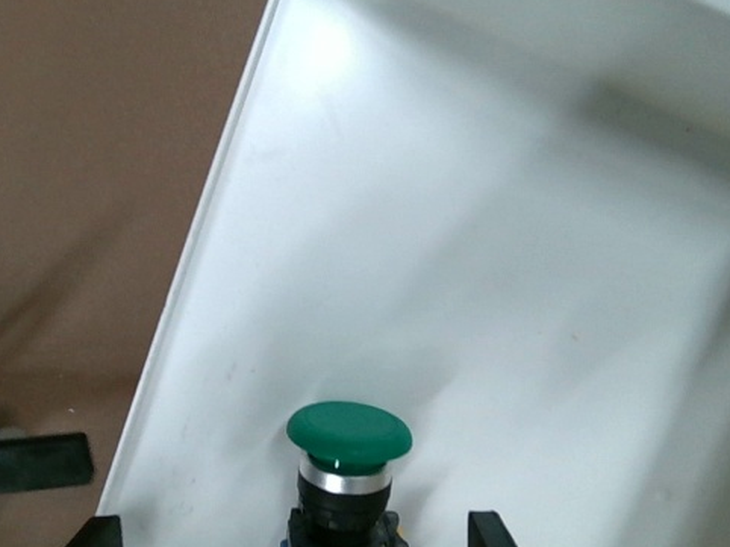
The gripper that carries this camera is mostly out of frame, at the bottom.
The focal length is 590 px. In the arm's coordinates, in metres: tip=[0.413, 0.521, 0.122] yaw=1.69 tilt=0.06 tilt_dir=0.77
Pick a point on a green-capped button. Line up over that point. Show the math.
Green-capped button: pixel (349, 437)
Spot straight below the gripper: (295, 492)
Offset right in the image ≈ 0.016 m
Offset up in the image ≈ 0.019 m
Image right, in the arm's axes = (cos(yaw), sin(yaw)) = (cos(1.69), sin(1.69)) = (-0.119, 0.993)
Image up, in the arm's axes = (-sin(yaw), cos(yaw)) = (-0.993, -0.119)
Move = offset right × image right + offset up × image up = 0.016 × (-0.119, 0.993) + 0.019 × (-0.993, -0.119) = (-0.021, 0.014) m
Goal = tip + move = (0.413, 0.521) + (-0.021, 0.014) = (0.392, 0.535) m
Distance to move = √((-0.021)² + 0.014²) = 0.025 m
Lined up before moving (within 0.02 m)? 0.025 ≥ 0.02, so no
